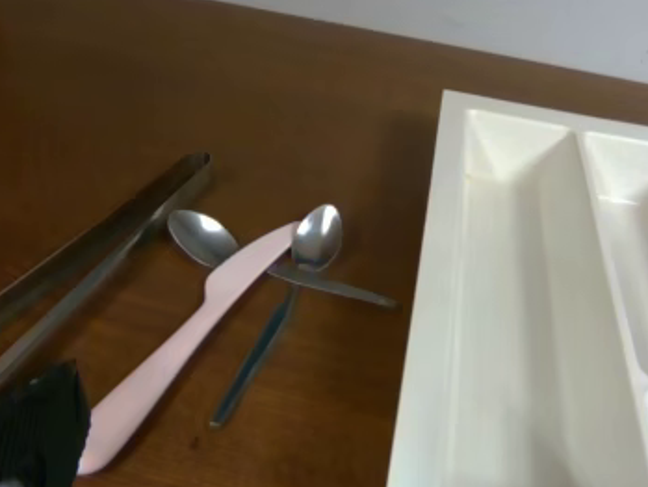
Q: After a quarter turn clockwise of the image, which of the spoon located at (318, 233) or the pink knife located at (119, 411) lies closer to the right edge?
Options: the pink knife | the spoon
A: the spoon
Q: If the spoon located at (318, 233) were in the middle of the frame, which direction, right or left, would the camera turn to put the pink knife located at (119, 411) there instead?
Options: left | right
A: left
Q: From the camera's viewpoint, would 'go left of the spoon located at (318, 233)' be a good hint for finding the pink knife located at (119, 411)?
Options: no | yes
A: yes
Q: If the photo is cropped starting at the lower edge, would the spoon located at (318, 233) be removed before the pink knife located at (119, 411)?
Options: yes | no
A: no
